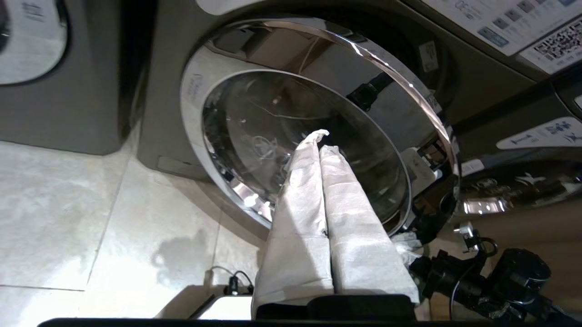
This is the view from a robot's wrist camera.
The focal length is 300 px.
depth order point (232, 210) vs point (565, 123) - farther: Point (232, 210).
farther from lens, point (492, 39) or point (109, 226): Point (109, 226).
farther item, point (418, 34) vs point (132, 303): Point (132, 303).
